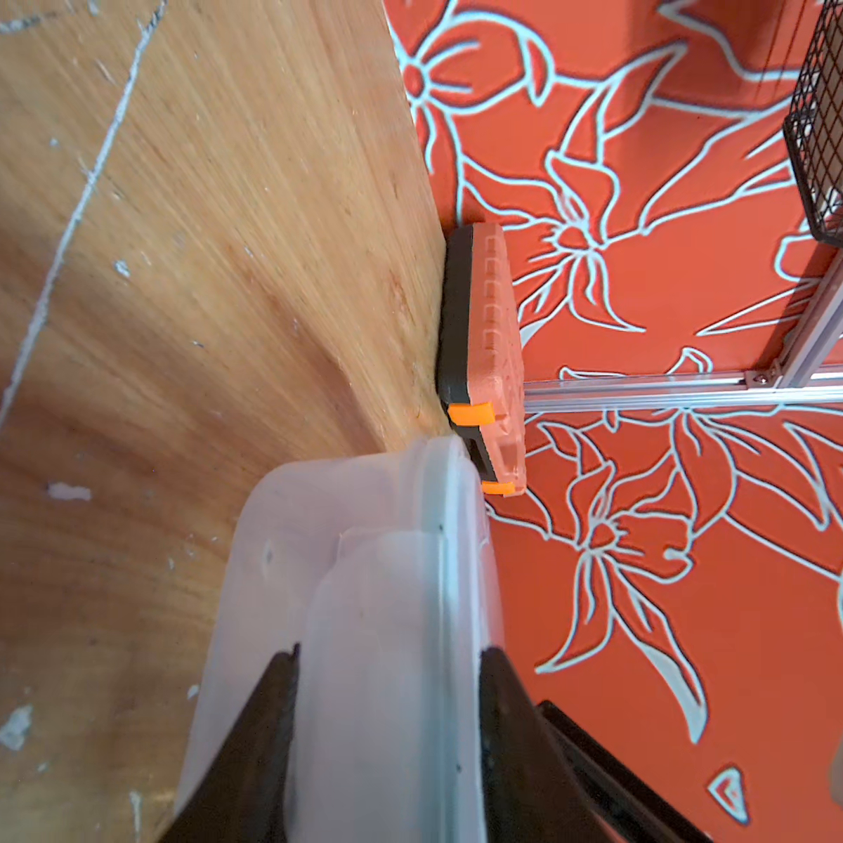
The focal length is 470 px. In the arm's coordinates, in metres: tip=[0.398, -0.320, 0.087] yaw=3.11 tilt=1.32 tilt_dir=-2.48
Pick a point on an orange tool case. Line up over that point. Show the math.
Orange tool case: at (482, 335)
Spot straight below the gripper: (124, 646)
Error right in the picture ≈ 0.301 m
Error up in the picture ≈ 0.169 m
Picture right, in the arm's axes = (cos(yaw), sin(yaw)) = (cos(3.11), sin(3.11)) = (-1.000, 0.032)
Picture up, in the arm's axes = (-sin(yaw), cos(yaw)) = (-0.032, -1.000)
Move = error right · picture right + error up · picture up = 0.301 · (-1.000, 0.032) + 0.169 · (-0.032, -1.000) = (-0.306, -0.159) m
Target = tip + move = (0.398, -0.320) + (-0.306, -0.159) = (0.092, -0.479) m
Distance to move = √((-0.306)² + (-0.159)²) = 0.345 m
Lined up already (within 0.02 m)? 0.345 ≥ 0.02, so no
